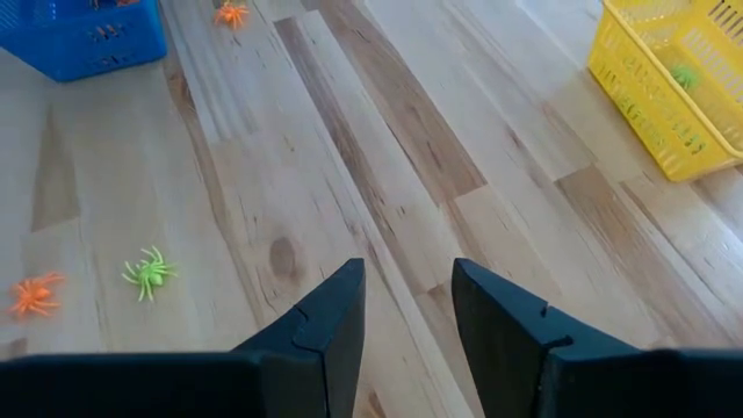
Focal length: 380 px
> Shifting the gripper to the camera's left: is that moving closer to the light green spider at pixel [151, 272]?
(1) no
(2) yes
(2) yes
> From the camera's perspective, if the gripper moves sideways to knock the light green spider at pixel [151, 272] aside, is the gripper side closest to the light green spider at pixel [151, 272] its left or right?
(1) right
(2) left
(2) left
